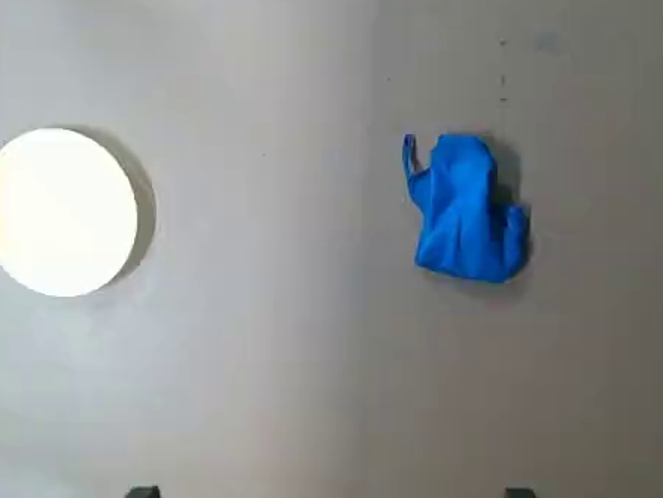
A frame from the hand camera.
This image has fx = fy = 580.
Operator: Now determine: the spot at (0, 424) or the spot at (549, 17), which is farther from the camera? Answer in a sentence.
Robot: Out of the spot at (0, 424) and the spot at (549, 17), the one further from the camera is the spot at (0, 424).
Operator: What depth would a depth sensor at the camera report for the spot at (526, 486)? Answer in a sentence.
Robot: From the lens, the spot at (526, 486) is about 62.8 cm away.
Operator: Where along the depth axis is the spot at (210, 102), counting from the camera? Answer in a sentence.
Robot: Relative to the camera, the spot at (210, 102) sits at a depth of 65.0 cm.
